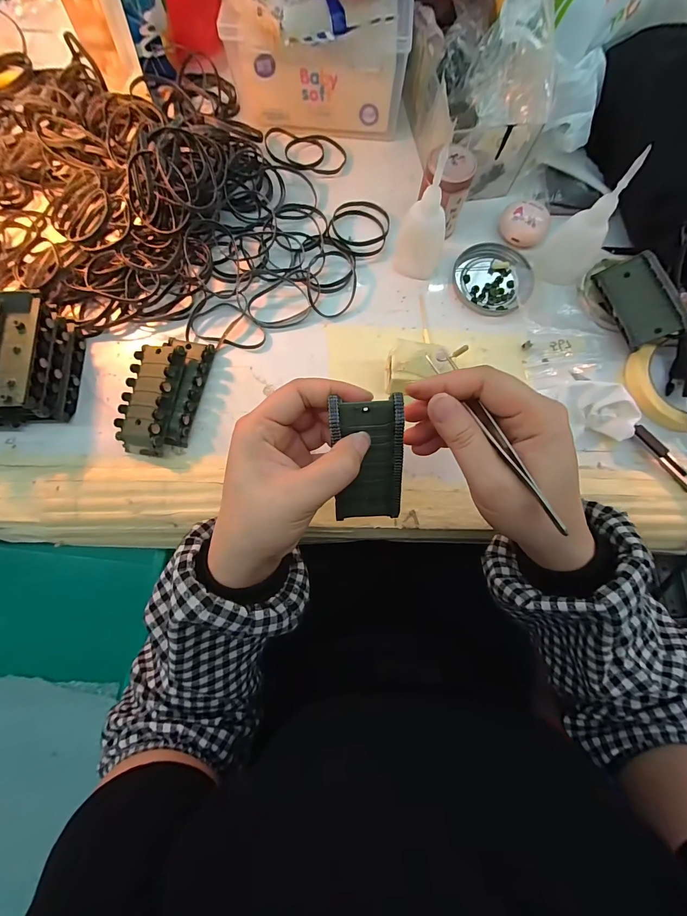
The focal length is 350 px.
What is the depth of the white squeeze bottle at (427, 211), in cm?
30.8
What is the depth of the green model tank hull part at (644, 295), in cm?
32.3
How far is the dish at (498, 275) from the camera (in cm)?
35.6
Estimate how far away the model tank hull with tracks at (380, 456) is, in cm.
21.8
